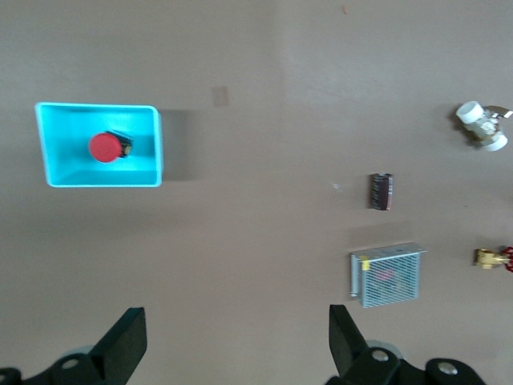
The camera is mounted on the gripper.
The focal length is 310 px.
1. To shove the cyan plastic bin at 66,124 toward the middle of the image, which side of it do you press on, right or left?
left
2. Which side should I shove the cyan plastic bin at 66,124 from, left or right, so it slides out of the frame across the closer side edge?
right
